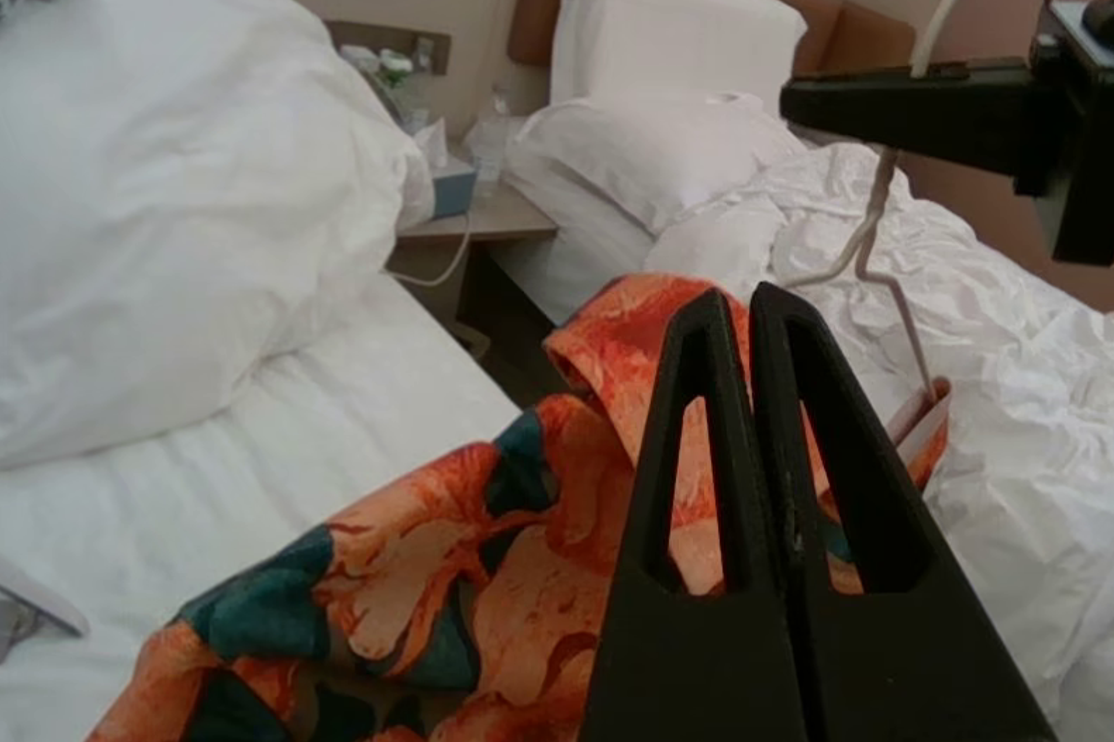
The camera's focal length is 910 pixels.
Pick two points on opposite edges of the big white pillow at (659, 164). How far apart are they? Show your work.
Physical size: about 56.0 cm
Edge pixels: (509, 164), (772, 164)
Size in pixels = 772 - 509 = 263 px
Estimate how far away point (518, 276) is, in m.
1.979
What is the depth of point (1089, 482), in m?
1.201
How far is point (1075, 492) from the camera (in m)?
1.170
